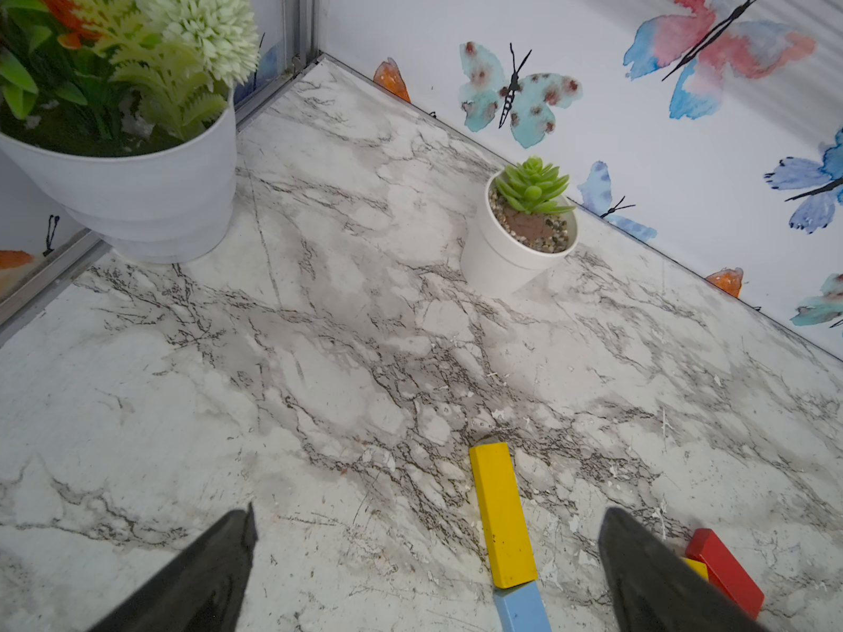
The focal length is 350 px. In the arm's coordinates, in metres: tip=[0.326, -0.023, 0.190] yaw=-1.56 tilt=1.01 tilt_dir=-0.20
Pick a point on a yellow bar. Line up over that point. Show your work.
Yellow bar: at (511, 554)
Going straight down, the gripper lands at: (337, 528)
Gap right in the picture ≈ 0.124 m
Gap up in the picture ≈ -0.016 m
Picture right, in the arm's axes = (cos(yaw), sin(yaw)) = (cos(-1.56), sin(-1.56)) = (0.011, -1.000)
Picture up, in the arm's axes = (-sin(yaw), cos(yaw)) = (1.000, 0.011)
Move = gap right × picture right + gap up × picture up = 0.124 × (0.011, -1.000) + (-0.016) × (1.000, 0.011) = (-0.015, -0.124) m
New position = tip + move = (0.326, -0.023) + (-0.015, -0.124) = (0.311, -0.147) m
Length of the move = √((-0.015)² + (-0.124)²) = 0.125 m
Lined up before the move (within 0.02 m)? 0.125 ≥ 0.02, so no
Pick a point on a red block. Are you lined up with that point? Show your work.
Red block: at (707, 549)
Going straight down, the gripper lands at: (337, 528)
Gap right in the picture ≈ 0.311 m
Gap up in the picture ≈ -0.016 m
Picture right, in the arm's axes = (cos(yaw), sin(yaw)) = (cos(-1.56), sin(-1.56)) = (0.011, -1.000)
Picture up, in the arm's axes = (-sin(yaw), cos(yaw)) = (1.000, 0.011)
Move = gap right × picture right + gap up × picture up = 0.311 × (0.011, -1.000) + (-0.016) × (1.000, 0.011) = (-0.013, -0.311) m
New position = tip + move = (0.326, -0.023) + (-0.013, -0.311) = (0.313, -0.334) m
Length of the move = √((-0.013)² + (-0.311)²) = 0.311 m
Lined up (within 0.02 m)? 0.311 ≥ 0.02, so no
